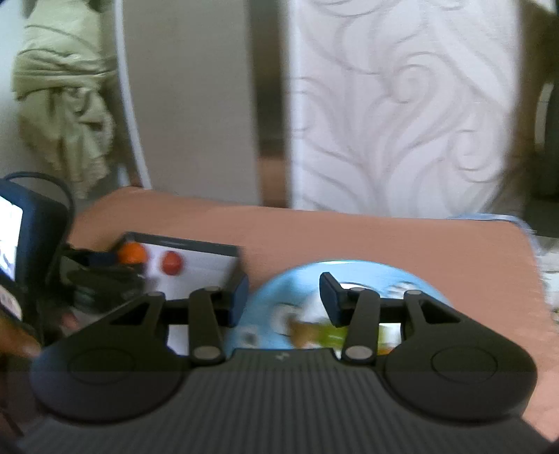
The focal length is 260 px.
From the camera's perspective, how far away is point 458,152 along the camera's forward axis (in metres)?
0.388

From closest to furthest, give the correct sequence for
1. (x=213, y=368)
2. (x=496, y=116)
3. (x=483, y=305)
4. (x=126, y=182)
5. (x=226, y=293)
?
(x=213, y=368) → (x=226, y=293) → (x=483, y=305) → (x=496, y=116) → (x=126, y=182)

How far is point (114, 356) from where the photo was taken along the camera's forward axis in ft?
0.155

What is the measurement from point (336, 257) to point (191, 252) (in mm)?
174

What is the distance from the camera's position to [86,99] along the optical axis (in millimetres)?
369

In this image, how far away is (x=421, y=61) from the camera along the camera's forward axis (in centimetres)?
32.7

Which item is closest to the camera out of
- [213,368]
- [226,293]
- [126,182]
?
[213,368]

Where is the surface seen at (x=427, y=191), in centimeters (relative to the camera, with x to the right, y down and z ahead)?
(27.8, -4.5, 44.7)

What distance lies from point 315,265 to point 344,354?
0.204m

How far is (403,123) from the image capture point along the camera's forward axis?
1.292 ft

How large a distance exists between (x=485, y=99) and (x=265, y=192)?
1.465 feet

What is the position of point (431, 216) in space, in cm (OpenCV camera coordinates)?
(30.3, 0.3, 47.0)

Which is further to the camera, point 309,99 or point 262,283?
point 309,99

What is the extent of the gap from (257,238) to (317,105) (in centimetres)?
24.6

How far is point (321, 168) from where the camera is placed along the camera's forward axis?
480mm

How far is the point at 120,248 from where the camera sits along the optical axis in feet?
0.937

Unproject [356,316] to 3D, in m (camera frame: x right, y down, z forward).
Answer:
(0.023, 0.032, 0.075)

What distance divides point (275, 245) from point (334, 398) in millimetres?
298

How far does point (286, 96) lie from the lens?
1.190 feet

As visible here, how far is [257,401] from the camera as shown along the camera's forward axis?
0.041 m

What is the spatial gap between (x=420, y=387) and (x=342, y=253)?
283mm

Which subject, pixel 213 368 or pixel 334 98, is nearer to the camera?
pixel 213 368

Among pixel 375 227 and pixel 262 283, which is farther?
pixel 375 227
